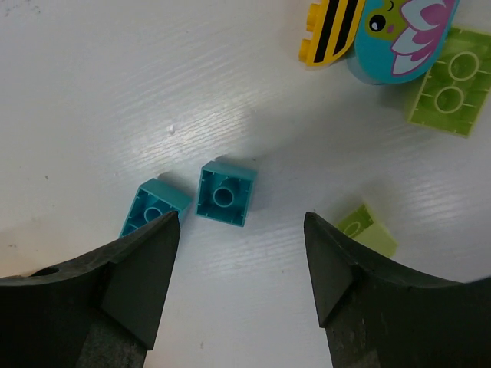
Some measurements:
Question: To start with the rightmost of the two items in the image, which should the arm pick up, the light green brick seen at column 446, row 101 or the small teal studded plastic brick seen at column 225, row 184?
Answer: the light green brick

Question: If the arm picks up objects in order from the right of the image to the left, which does it grab first, the light green brick seen at column 446, row 101 or the small teal studded plastic brick seen at column 225, row 184?
Answer: the light green brick

Question: Counting pixel rows from the top of the image, which of the small teal studded plastic brick seen at column 225, row 184 or the light green brick seen at column 446, row 101 has the higher row index?
Answer: the small teal studded plastic brick

Question: If you crop this photo a little at a time from the bottom edge, which of the light green brick seen at column 446, row 101 or the small teal studded plastic brick seen at column 225, row 184 gets cut off first?
Answer: the small teal studded plastic brick

